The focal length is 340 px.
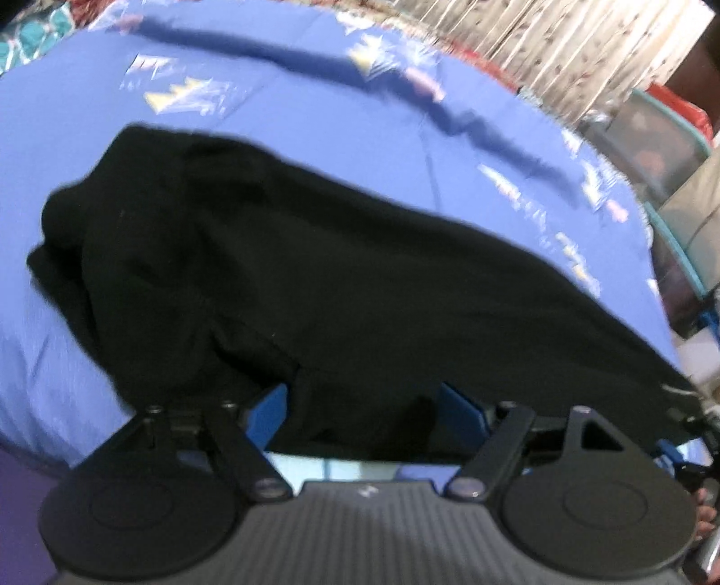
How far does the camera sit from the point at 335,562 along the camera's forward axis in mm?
41

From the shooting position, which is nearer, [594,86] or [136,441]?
[136,441]

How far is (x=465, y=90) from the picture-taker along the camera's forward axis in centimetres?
51.0

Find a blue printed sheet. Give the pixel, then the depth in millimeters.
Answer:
(315, 135), 331 millimeters

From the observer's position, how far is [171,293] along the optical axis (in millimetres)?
125

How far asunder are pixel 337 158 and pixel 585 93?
144.9cm

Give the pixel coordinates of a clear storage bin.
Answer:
(648, 140)

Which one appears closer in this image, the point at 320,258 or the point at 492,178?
the point at 320,258

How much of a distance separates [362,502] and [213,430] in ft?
0.15

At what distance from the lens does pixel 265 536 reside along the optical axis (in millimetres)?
46

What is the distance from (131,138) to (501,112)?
0.63 m

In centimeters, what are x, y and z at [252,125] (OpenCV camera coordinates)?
(-12.0, -19.0, 29.3)

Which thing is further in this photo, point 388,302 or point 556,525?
point 388,302

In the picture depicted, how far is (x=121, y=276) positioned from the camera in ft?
0.36

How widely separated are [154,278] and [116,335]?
3.0cm

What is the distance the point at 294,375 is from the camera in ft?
0.45

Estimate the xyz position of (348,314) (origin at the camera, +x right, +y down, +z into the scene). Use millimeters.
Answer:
(-10, 3, 169)

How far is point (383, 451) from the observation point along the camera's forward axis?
14.6cm

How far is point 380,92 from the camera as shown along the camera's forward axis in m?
0.48
